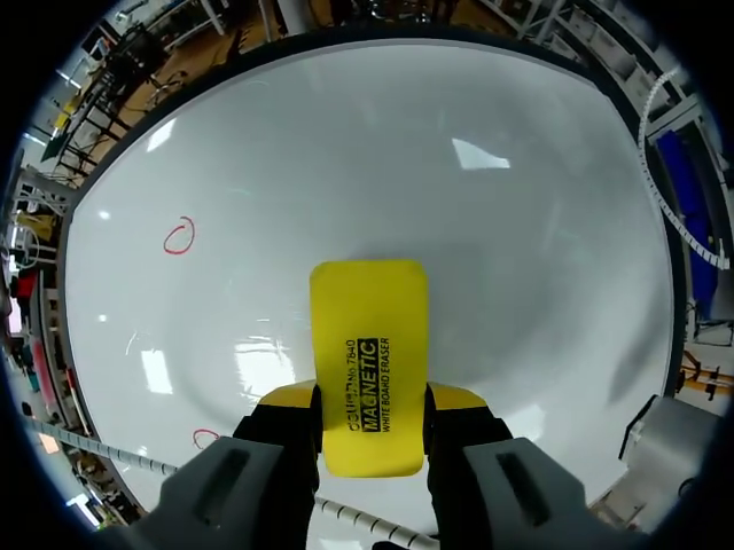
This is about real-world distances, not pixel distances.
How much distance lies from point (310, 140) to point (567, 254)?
0.604 ft

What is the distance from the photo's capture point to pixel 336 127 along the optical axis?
13.1 centimetres

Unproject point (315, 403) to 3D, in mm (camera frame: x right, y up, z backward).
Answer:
(-22, -47, -82)

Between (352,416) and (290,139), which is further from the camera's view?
(290,139)

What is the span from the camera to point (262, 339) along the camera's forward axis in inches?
4.92

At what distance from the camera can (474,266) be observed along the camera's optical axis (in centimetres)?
12.4

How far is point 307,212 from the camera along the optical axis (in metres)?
0.128

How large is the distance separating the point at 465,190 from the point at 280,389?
13.9cm

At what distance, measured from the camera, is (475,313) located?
12.3 centimetres

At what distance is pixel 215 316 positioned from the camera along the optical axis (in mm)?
126

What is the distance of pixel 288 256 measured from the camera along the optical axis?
0.127m

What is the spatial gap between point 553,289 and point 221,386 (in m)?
0.221

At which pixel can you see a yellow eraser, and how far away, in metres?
(369, 345), 0.091 metres

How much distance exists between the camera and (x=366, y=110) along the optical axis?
0.431 ft

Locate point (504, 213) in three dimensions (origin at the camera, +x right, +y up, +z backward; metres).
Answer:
(0.078, 0.040, -0.125)

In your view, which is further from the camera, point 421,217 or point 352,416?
point 421,217

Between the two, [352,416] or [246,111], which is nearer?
[352,416]

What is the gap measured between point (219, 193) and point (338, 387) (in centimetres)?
14.1
